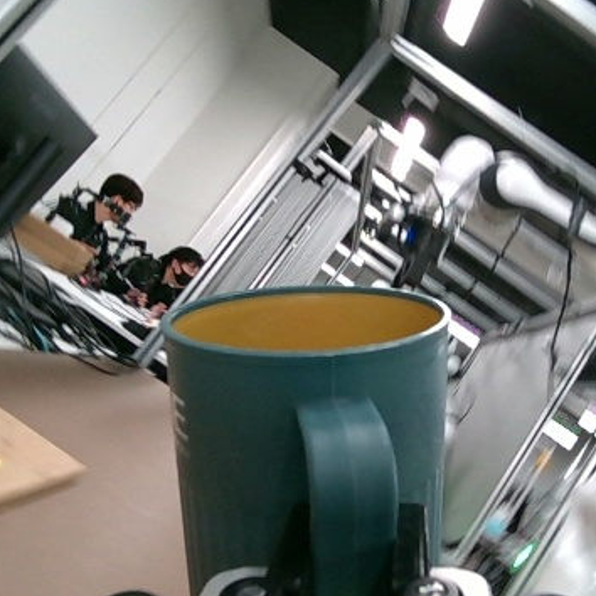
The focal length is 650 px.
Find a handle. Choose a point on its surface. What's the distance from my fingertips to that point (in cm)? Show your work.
Where the fingertips would meet: pixel (356, 542), depth ≈ 16.4 cm
Handle: pixel (345, 435), depth ≈ 13.1 cm
Ahead = object depth − fingertip depth = 13.1 − 16.4 = -3.3 cm
Right of the fingertips ≈ 0.0 cm
Down from the fingertips ≈ -3.4 cm
Distance = √(ahead² + right² + down²) = √((-3.3)² + 0.0² + (-3.4)²) = 4.7 cm
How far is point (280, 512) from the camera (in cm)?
14.6
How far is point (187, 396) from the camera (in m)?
0.151
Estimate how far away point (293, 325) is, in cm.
20.9
